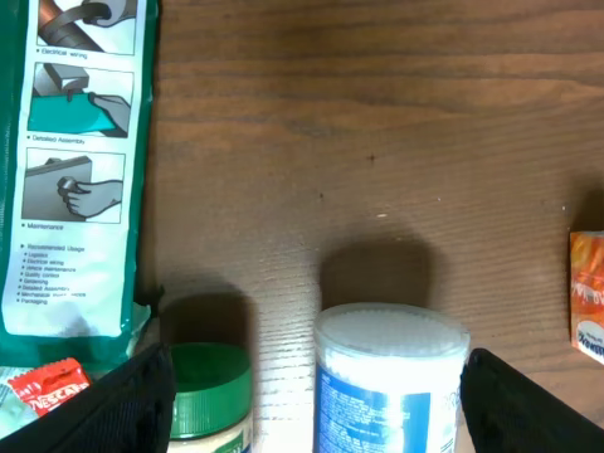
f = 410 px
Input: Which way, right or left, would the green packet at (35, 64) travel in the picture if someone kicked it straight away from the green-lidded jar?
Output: left
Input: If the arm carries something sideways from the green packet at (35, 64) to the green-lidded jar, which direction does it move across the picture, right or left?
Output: right
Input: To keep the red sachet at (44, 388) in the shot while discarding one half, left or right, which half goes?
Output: right
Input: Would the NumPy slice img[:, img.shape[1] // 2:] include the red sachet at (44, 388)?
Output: no
